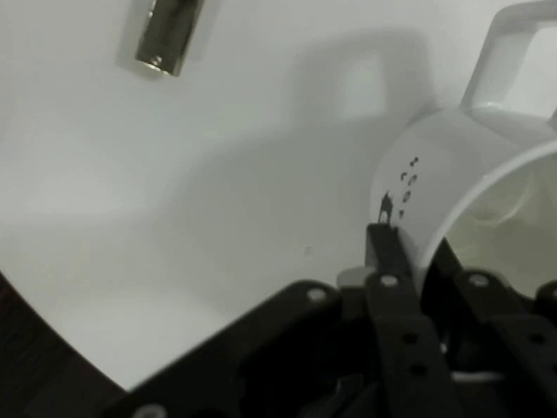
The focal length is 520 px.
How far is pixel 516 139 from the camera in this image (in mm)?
138

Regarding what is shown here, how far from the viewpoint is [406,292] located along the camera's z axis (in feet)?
0.397

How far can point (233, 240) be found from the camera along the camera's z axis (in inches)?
9.78

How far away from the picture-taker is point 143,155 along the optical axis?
0.232 meters

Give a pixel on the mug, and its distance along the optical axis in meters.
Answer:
(458, 150), 0.153 meters

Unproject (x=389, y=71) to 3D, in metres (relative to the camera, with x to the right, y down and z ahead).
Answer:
(0.047, -0.058, 0.213)

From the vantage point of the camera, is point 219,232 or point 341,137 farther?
point 219,232

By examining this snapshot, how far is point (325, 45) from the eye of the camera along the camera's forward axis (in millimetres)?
209

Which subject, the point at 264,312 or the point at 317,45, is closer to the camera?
the point at 264,312

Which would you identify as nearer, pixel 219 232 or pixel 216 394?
pixel 216 394

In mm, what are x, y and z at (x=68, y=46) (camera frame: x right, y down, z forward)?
(-84, -66, 213)

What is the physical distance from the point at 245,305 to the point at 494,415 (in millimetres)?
186

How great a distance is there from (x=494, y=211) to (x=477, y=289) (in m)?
0.120

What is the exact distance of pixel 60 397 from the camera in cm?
125.1

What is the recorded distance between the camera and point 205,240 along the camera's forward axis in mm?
249

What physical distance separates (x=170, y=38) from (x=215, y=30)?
0.72 inches

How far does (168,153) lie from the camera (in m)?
0.231
